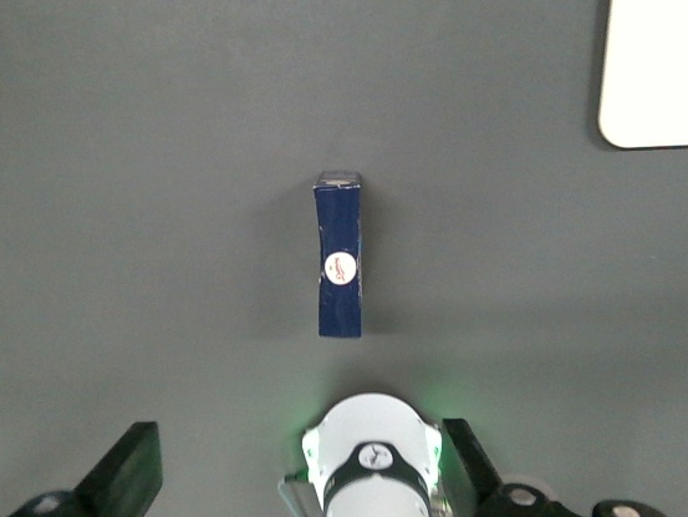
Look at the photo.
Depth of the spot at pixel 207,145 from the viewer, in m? 0.522 m
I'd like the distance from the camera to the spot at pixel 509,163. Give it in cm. 53.2 cm
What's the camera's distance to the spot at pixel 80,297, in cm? 58.6 cm
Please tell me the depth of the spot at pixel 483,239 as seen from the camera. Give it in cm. 56.0 cm
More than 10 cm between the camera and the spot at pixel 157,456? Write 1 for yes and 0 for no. 1
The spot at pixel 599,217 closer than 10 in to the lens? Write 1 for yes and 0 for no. 0
